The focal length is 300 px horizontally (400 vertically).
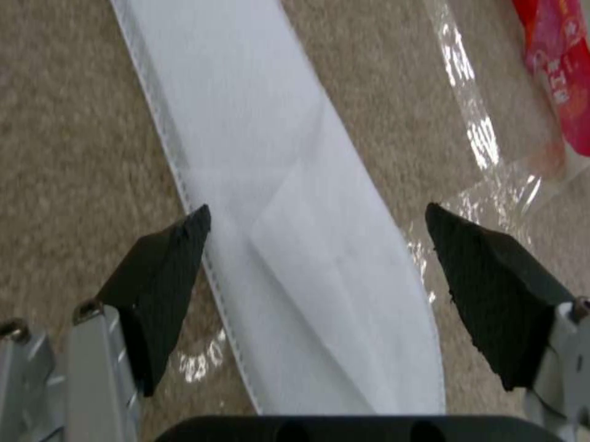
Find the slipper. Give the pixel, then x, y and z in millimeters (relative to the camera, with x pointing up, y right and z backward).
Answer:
(295, 215), at (2, 0, -156)

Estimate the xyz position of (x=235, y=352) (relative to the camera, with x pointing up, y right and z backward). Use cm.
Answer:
(-4.5, -2.8, -13.6)

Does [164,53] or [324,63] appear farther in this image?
[324,63]

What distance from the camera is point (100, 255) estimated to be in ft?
0.382

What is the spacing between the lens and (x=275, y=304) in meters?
0.146

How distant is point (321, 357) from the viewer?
0.504 feet

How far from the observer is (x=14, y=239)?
105 mm

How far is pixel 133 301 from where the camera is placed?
0.245 feet

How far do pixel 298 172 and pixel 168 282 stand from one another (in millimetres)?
89

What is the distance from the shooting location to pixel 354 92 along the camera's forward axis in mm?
202

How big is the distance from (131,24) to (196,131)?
0.149 feet

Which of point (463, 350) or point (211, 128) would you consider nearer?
point (211, 128)

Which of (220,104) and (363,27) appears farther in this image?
(363,27)

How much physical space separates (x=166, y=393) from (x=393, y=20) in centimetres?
24.6

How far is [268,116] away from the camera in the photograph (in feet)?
0.527

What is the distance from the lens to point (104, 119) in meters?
0.127

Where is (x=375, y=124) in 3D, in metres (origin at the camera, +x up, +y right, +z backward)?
(0.050, 0.055, -0.205)
